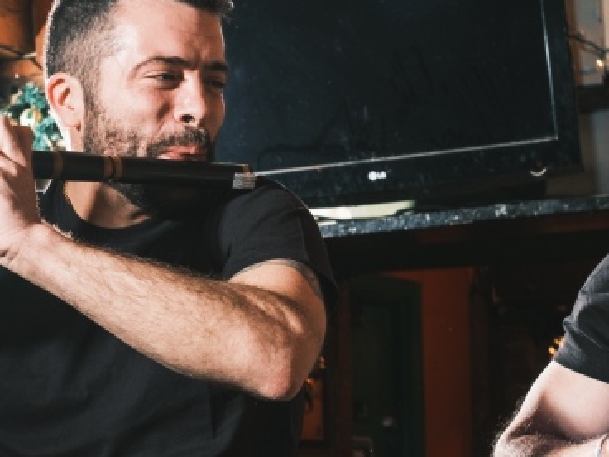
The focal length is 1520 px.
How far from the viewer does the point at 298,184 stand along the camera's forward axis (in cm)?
417

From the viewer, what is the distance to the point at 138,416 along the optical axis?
6.45 ft

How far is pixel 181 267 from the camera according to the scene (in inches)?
80.5

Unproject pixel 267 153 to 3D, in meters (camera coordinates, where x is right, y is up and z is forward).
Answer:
(-0.10, 0.21, 4.22)

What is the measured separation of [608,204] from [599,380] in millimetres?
1666

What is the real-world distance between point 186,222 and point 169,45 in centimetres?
25

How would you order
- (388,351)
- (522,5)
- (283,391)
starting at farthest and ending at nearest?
1. (388,351)
2. (522,5)
3. (283,391)

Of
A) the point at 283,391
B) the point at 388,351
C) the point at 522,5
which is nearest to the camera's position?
the point at 283,391

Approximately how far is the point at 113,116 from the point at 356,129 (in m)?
1.94

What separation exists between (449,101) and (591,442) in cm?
203

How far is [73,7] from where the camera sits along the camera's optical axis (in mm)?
2291

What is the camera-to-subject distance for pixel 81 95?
227 cm

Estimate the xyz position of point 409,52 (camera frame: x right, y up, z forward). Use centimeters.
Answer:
(27, 46, 397)

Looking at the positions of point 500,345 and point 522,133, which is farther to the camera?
point 500,345

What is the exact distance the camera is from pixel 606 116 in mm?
4000

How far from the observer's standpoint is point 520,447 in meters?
2.09

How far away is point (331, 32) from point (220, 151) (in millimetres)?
522

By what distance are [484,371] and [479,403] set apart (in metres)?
0.13

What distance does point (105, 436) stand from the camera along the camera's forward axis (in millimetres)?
1962

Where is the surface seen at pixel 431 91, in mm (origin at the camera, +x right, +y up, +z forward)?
(330, 354, 3949)

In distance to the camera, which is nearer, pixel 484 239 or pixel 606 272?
pixel 606 272

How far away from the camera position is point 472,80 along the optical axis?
12.7 feet

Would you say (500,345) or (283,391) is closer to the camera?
(283,391)
